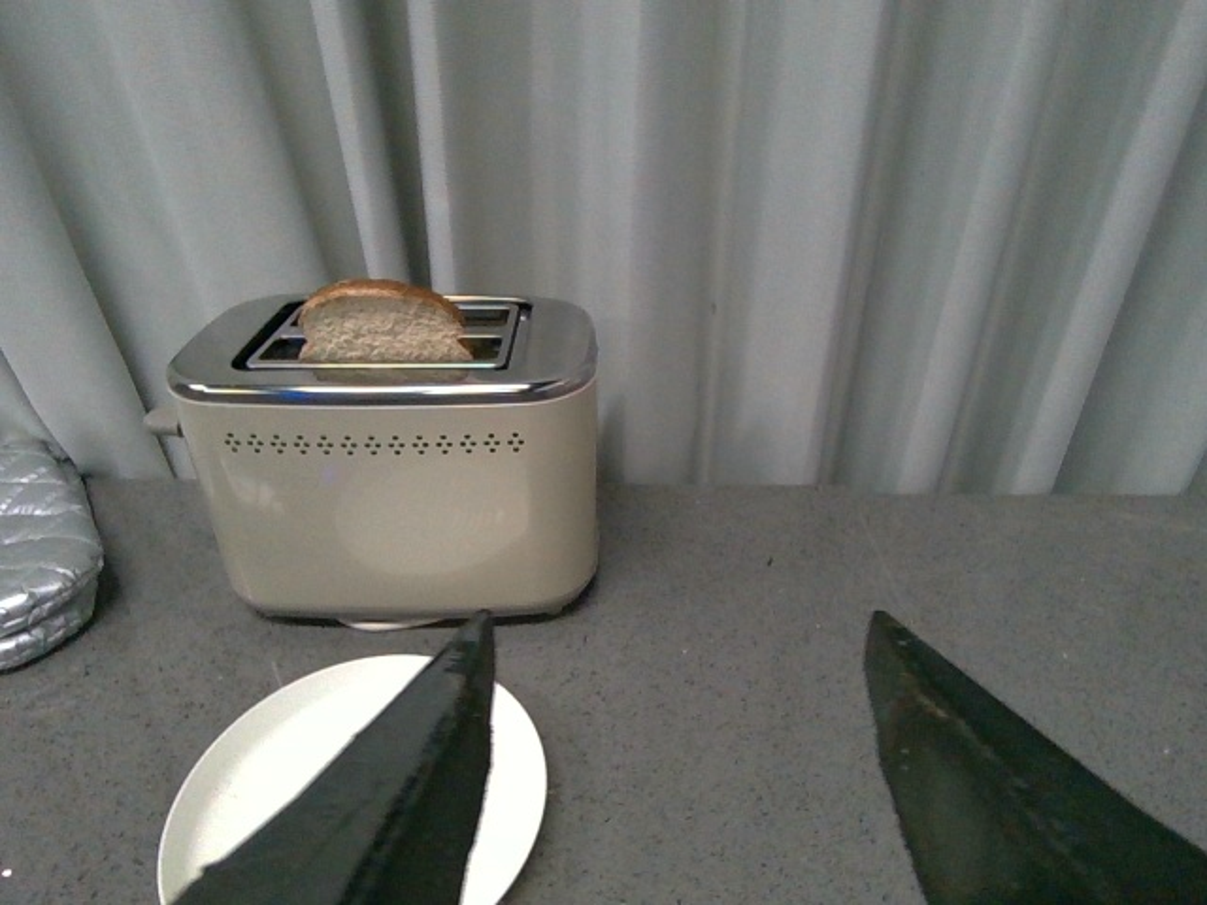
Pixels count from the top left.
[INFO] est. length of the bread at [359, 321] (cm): 9.2
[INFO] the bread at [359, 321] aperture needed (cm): 4.9
